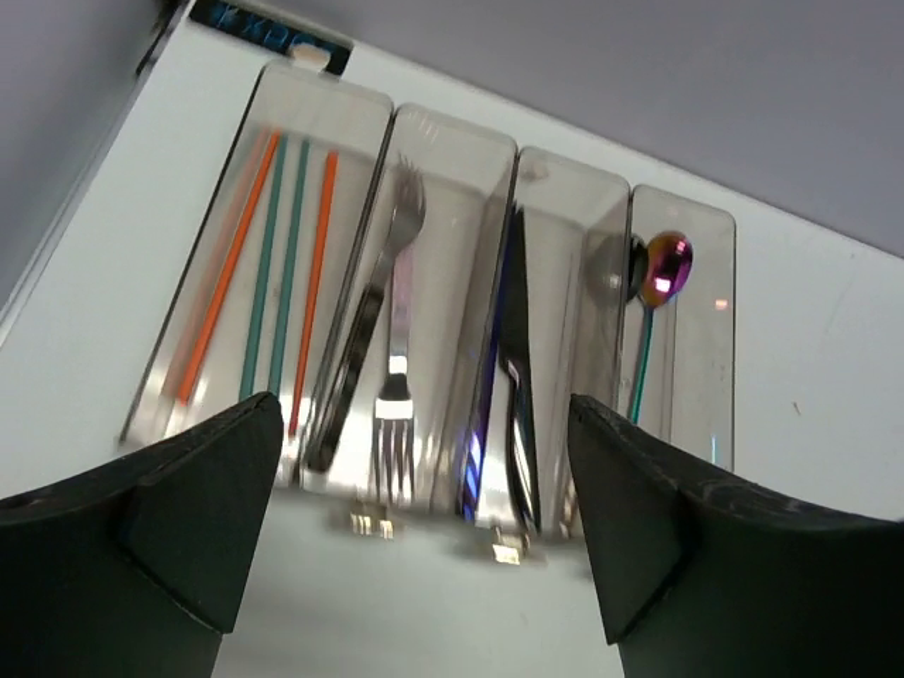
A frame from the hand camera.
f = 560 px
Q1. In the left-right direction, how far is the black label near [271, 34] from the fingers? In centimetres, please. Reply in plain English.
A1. The side-to-side move that centers the gripper on the black label near [271, 34] is 11.8 centimetres left.

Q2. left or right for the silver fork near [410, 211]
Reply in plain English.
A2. Compared with the jaws, the silver fork near [410, 211] is off to the left.

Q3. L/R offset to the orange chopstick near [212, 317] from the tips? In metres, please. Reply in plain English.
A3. The TCP must translate sideways to align with the orange chopstick near [212, 317], by 0.130 metres left.

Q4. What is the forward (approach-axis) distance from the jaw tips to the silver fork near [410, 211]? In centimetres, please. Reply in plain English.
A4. The axial distance from the jaws to the silver fork near [410, 211] is 22.4 centimetres.

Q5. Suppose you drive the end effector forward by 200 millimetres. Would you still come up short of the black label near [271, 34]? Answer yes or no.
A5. Yes

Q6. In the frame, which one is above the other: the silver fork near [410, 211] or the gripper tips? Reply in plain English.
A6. The silver fork near [410, 211] appears above the gripper tips in the frame.

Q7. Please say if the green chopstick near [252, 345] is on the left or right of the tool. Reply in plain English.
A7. To line up with the green chopstick near [252, 345], the gripper must shift left.

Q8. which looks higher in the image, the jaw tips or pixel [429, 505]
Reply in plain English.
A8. The jaw tips are higher in the image.

